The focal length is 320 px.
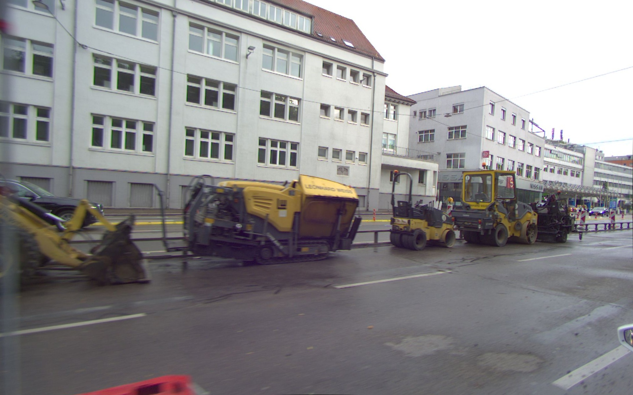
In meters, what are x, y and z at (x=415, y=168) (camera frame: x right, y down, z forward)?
(11.31, -3.59, 37.87)

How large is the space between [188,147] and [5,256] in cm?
2065

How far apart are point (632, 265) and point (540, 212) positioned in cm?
579

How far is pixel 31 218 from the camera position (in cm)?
581

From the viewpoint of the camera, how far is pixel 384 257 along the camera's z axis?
329 inches

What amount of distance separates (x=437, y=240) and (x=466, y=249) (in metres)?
1.13

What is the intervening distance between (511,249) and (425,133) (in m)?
44.6

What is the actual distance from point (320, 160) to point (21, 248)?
2577 cm

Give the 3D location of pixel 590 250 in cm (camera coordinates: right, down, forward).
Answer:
(881, 156, 1054)

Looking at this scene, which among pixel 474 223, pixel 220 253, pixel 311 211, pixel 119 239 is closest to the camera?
pixel 119 239

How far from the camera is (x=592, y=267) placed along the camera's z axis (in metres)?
7.44

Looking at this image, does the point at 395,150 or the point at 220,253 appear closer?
the point at 220,253

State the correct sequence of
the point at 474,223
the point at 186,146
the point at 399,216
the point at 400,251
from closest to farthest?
1. the point at 400,251
2. the point at 399,216
3. the point at 474,223
4. the point at 186,146

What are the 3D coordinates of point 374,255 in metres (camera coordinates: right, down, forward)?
(1.47, 1.42, 8.61)

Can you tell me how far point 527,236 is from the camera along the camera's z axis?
1259cm

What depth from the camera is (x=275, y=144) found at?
27.8m

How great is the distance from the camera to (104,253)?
5343 millimetres

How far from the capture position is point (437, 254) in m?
8.97

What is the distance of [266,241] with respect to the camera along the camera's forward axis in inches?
293

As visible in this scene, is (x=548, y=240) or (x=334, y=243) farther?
(x=548, y=240)

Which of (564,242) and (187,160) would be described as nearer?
(564,242)

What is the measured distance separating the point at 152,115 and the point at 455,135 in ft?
135

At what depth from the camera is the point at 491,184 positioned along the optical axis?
11391 millimetres
